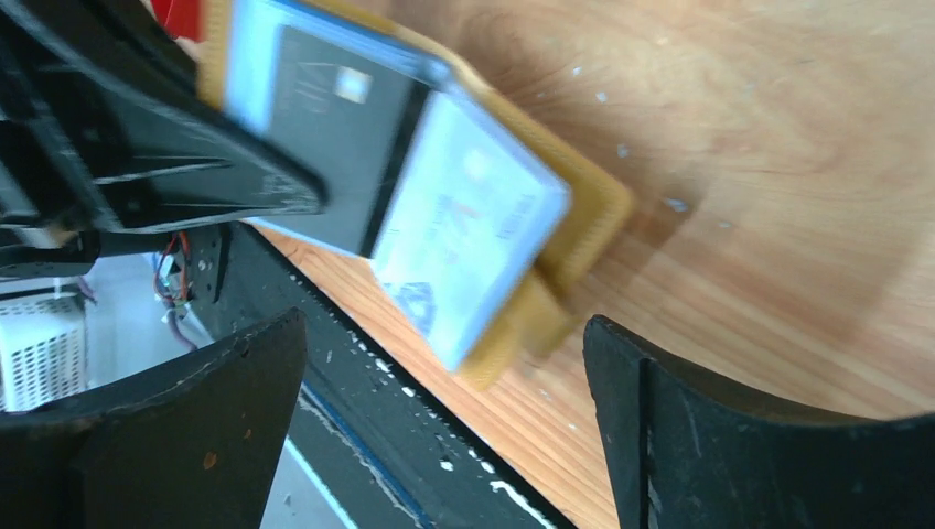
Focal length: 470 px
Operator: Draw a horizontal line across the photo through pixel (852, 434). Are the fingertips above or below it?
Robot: above
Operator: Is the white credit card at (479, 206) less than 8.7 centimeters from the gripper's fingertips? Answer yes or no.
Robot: yes
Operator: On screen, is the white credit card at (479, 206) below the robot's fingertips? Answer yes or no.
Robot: no
